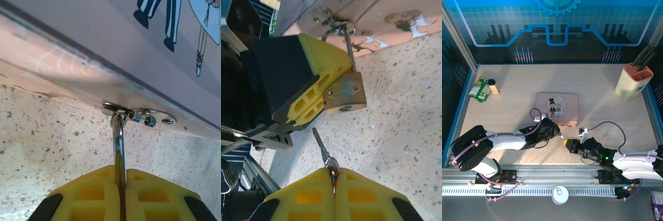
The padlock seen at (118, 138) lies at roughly 3 inches from the camera.
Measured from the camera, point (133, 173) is 3 inches away.
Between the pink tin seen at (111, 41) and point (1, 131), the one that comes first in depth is the pink tin seen at (111, 41).
